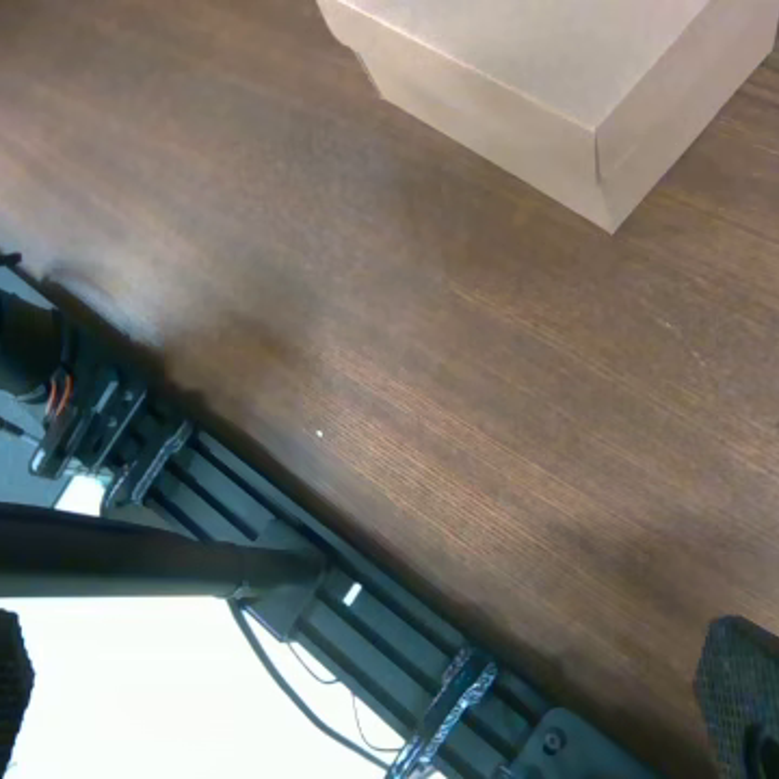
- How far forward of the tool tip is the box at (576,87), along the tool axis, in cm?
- 26.2 centimeters
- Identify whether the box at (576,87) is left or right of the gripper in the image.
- right
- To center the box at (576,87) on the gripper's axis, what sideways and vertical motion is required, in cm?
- 9.1 centimeters to the right, 6.4 centimeters up
